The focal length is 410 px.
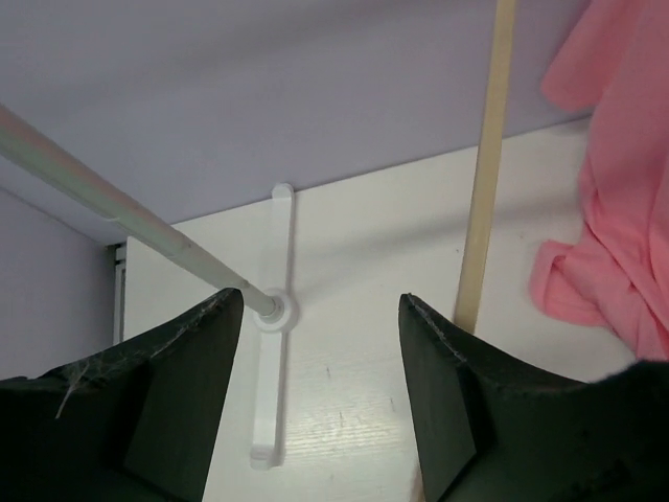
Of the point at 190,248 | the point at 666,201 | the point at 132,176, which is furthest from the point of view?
the point at 132,176

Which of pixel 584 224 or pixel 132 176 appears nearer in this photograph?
pixel 584 224

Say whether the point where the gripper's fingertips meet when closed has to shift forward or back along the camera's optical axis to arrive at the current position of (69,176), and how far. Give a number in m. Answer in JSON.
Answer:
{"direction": "forward", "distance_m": 0.068}

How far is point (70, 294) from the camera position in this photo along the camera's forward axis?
587 mm

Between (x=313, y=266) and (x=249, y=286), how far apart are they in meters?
0.15

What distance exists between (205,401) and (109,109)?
43.1cm

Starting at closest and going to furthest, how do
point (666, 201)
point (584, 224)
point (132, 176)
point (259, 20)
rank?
point (259, 20) → point (666, 201) → point (584, 224) → point (132, 176)

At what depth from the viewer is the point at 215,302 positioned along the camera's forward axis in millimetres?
127

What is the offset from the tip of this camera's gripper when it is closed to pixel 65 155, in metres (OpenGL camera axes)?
(-0.135, 0.069, -0.064)

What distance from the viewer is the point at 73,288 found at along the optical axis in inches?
23.38

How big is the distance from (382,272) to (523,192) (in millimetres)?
214

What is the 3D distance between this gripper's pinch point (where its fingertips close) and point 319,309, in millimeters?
405

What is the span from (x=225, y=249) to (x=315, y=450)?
0.31 metres

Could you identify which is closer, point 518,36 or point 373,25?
point 373,25

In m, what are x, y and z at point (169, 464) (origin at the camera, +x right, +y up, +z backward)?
(-0.036, -0.045, -0.088)

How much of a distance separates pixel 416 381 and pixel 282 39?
37.4cm

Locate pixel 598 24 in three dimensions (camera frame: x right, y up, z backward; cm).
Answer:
(25.0, 21.8, -38.4)

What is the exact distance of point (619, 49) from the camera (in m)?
0.39

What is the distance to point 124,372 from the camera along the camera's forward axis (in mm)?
73

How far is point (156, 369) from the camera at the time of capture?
81 mm

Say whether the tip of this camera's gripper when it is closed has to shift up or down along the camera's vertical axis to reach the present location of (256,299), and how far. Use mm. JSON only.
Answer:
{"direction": "down", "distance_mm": 34}

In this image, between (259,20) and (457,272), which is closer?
(259,20)

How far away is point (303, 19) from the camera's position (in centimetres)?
37.4

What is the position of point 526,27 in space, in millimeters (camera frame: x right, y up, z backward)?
(196, 233, -416)

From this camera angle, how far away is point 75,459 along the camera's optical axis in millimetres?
60

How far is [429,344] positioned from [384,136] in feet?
1.56

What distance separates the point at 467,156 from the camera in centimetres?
57.7
